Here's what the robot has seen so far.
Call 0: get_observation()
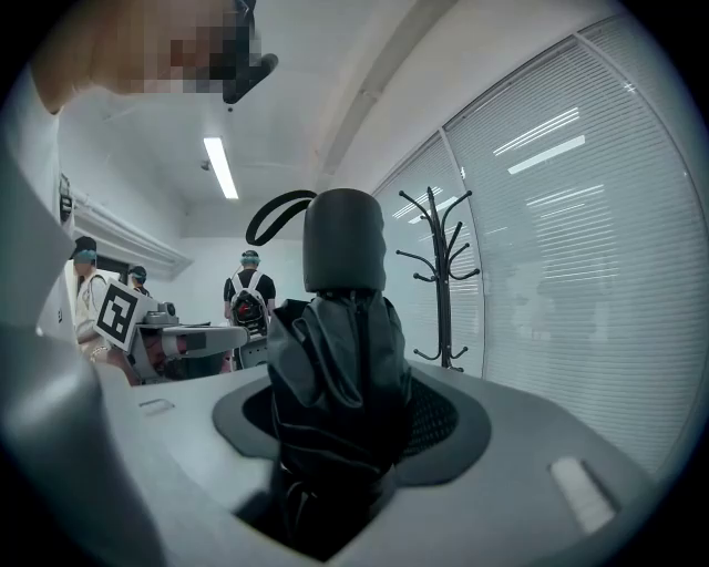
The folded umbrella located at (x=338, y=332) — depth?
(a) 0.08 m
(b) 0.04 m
(a)
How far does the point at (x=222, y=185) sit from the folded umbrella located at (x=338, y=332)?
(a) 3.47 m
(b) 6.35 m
(a)
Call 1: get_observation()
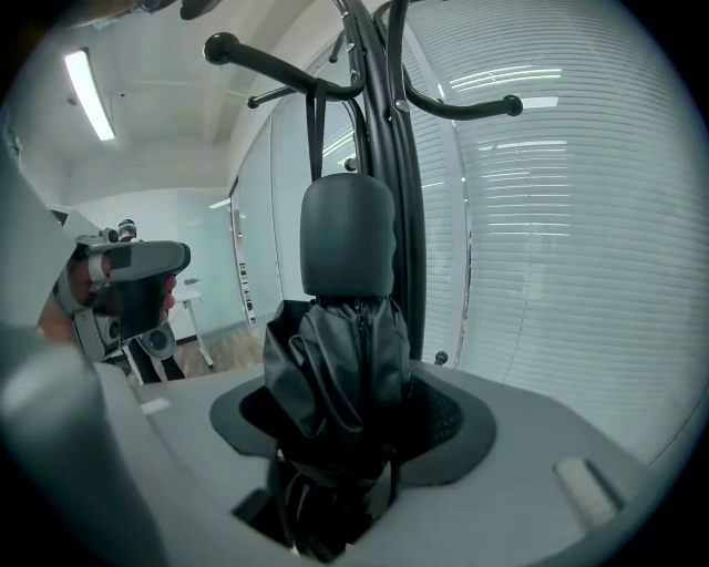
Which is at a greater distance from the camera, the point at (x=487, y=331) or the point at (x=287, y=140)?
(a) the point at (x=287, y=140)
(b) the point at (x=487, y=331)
(a)
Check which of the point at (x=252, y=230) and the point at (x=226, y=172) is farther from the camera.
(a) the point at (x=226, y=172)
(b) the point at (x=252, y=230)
(a)
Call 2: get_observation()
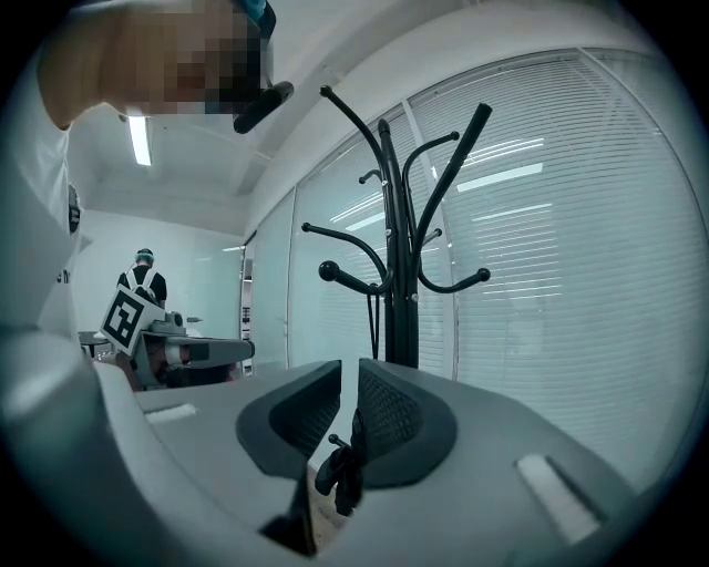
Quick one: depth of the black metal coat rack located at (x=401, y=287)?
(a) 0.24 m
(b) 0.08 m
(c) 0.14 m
(a)
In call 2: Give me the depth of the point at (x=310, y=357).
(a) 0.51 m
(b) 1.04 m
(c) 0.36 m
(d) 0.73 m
(b)
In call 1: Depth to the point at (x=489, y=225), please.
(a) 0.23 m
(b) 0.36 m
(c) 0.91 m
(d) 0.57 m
(b)
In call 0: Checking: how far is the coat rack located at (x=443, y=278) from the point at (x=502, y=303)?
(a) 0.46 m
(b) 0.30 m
(a)
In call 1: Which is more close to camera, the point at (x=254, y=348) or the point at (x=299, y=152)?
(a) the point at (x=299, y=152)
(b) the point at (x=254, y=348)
(a)
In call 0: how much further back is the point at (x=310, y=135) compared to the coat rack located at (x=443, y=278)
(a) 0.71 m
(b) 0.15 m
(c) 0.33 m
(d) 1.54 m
(d)
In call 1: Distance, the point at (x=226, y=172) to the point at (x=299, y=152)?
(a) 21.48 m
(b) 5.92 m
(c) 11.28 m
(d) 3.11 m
(d)
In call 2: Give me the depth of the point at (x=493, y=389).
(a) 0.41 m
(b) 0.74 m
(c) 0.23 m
(a)
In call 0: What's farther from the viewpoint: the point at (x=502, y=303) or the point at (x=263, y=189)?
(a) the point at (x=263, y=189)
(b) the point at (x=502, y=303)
(a)
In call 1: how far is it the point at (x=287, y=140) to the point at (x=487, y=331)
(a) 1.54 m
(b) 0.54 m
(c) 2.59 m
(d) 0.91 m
(a)
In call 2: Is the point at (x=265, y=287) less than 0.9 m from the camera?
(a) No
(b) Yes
(a)
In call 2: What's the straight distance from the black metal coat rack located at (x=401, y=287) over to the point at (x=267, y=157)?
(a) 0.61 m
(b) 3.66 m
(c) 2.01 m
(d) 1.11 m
(b)
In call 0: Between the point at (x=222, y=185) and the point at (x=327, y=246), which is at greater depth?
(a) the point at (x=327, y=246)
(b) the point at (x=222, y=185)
(b)
